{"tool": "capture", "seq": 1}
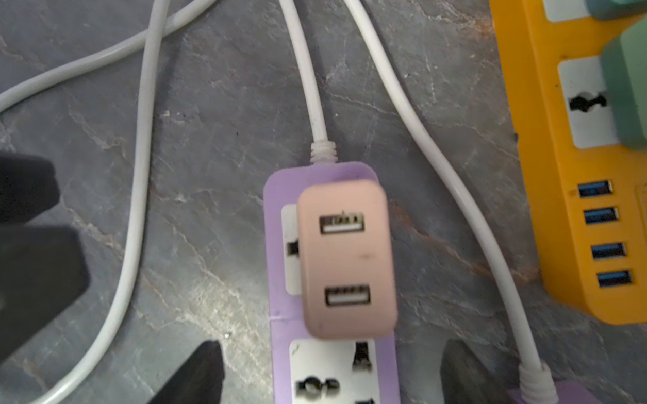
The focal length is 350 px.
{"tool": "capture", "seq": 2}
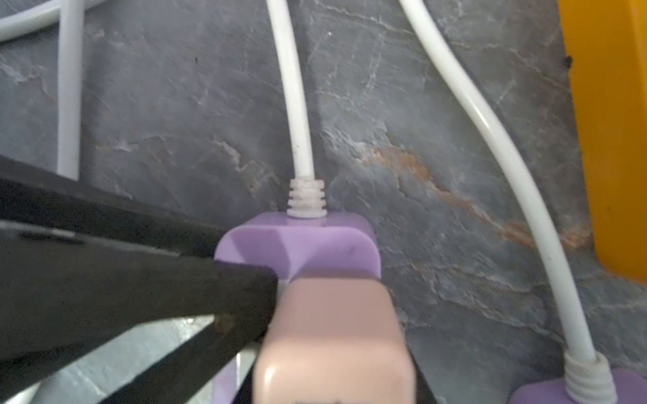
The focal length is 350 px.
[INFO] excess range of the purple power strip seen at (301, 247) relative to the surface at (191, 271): 2.3cm
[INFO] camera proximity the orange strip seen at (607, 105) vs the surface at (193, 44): the orange strip seen at (607, 105)
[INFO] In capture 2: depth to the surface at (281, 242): 10.3cm
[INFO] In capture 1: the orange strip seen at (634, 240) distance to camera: 12.9cm
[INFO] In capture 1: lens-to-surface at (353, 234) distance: 9.8cm
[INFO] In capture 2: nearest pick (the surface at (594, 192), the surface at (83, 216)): the surface at (83, 216)
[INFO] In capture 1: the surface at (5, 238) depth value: 6.8cm
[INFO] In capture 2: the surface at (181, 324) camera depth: 14.0cm
